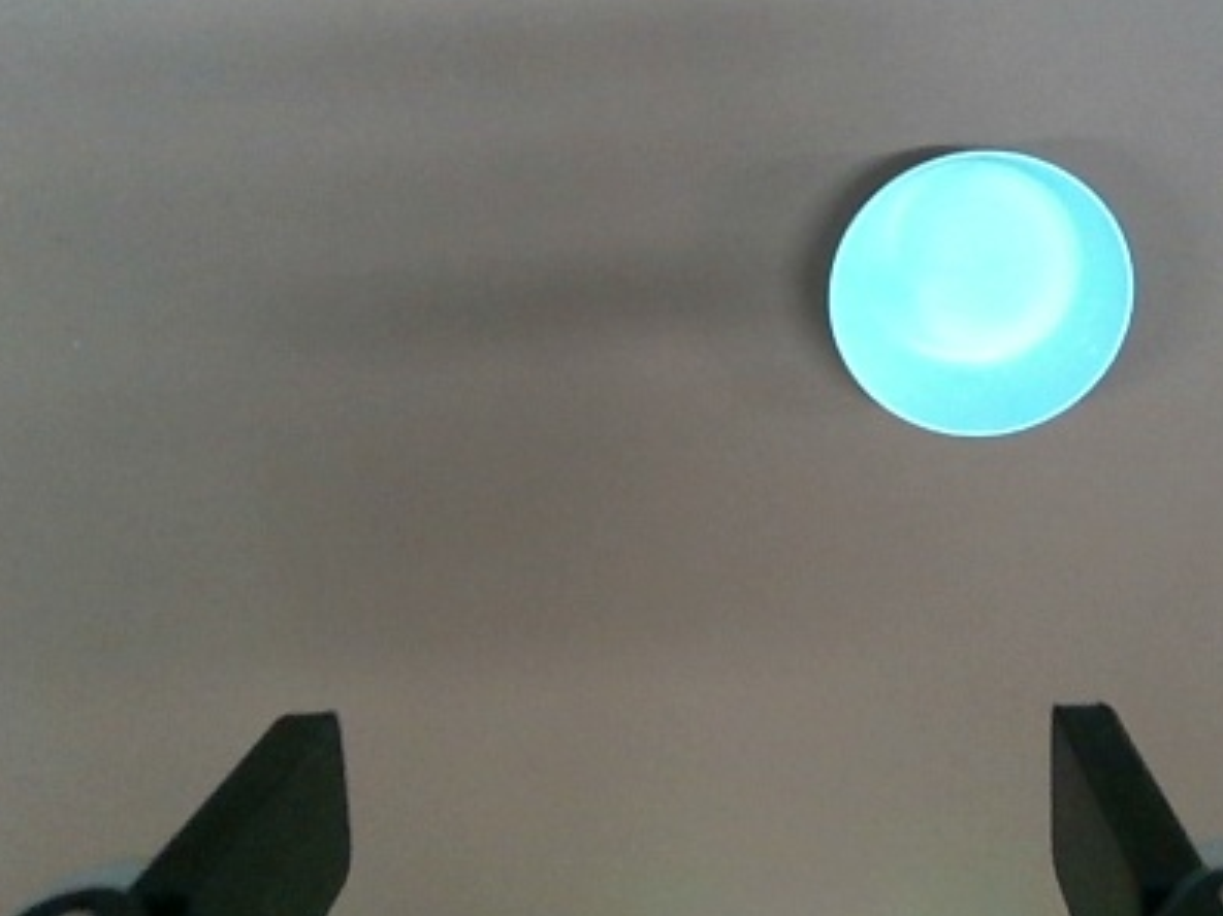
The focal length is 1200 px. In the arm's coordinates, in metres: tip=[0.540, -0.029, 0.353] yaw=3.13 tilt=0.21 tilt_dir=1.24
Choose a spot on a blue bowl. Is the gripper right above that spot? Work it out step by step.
Blue bowl: at (983, 292)
Spot straight below the gripper: (801, 165)
Offset right in the image ~ 0.078 m
Offset up in the image ~ -0.056 m
Image right, in the arm's axes = (cos(yaw), sin(yaw)) = (cos(3.13), sin(3.13)) = (-1.000, 0.012)
Image up, in the arm's axes = (-sin(yaw), cos(yaw)) = (-0.012, -1.000)
Move = offset right * image right + offset up * image up = 0.078 * (-1.000, 0.012) + (-0.056) * (-0.012, -1.000) = (-0.077, 0.057) m
New position = tip + move = (0.540, -0.029) + (-0.077, 0.057) = (0.463, 0.028) m
Length of the move = sqrt((-0.077)**2 + 0.057**2) = 0.096 m
Lined up (within 0.02 m)? 0.096 >= 0.02, so no
